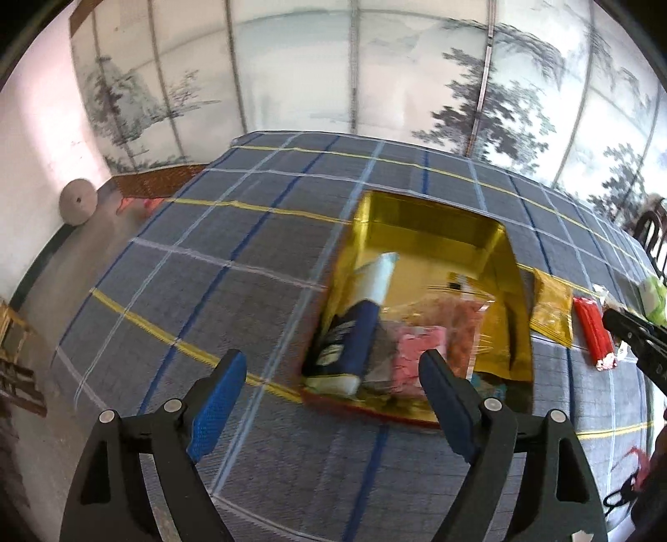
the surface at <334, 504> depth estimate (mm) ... 133
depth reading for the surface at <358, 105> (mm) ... 851
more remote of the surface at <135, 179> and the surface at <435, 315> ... surface at <135, 179>
